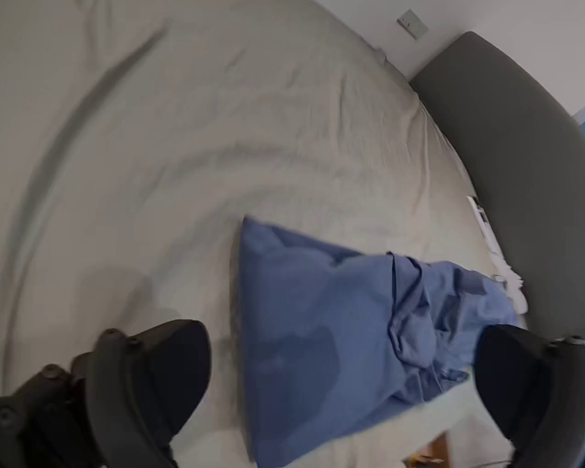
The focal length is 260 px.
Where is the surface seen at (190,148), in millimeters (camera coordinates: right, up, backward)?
(-91, 70, -210)

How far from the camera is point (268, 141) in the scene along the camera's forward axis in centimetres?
27.2

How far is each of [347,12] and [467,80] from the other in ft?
2.257

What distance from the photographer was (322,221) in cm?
26.4

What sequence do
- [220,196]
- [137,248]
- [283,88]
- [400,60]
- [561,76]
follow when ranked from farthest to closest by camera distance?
[400,60] > [561,76] > [283,88] > [220,196] > [137,248]

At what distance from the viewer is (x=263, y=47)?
369mm

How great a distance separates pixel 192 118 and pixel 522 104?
111.5cm

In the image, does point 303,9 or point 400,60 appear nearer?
point 303,9

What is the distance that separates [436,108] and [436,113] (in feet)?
0.107

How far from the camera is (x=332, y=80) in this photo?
47.0 centimetres

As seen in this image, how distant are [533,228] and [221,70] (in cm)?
93.4

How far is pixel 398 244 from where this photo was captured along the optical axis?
32.9 cm

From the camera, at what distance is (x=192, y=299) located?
0.521 ft

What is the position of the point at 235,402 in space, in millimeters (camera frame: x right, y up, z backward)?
(-40, -106, -144)

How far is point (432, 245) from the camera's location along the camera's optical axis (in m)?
0.393

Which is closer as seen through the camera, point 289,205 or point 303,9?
point 289,205

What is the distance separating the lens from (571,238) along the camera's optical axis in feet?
1.537

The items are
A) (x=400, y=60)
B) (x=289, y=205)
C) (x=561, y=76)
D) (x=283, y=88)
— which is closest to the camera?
(x=289, y=205)

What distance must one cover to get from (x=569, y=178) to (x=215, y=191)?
3.181 ft

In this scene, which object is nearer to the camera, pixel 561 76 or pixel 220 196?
pixel 220 196

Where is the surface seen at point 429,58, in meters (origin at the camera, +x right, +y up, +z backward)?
(0.752, 1.001, -1.109)

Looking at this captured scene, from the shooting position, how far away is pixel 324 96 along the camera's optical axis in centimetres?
40.9

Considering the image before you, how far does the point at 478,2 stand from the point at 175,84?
5.193 feet
